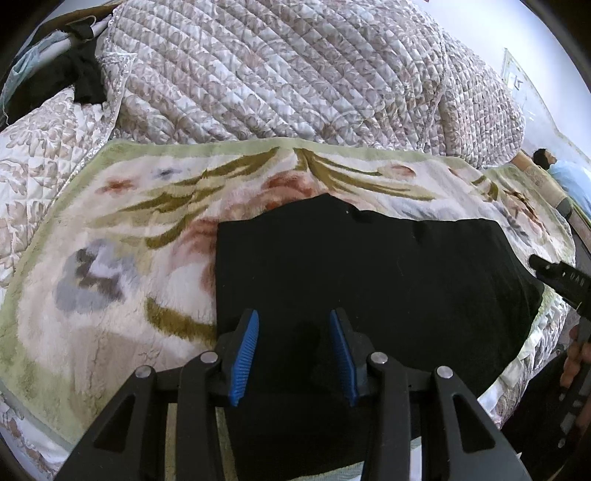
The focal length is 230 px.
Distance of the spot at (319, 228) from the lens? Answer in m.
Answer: Its depth is about 0.206 m.
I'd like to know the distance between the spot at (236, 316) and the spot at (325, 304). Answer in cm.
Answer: The distance is about 6.0 cm.
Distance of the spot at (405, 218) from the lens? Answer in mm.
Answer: I'd say 268 mm.
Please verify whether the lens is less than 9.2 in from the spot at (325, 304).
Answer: yes
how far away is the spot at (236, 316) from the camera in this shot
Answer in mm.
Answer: About 141 mm from the camera.
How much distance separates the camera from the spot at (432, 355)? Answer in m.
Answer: I'd estimate 0.121 m.
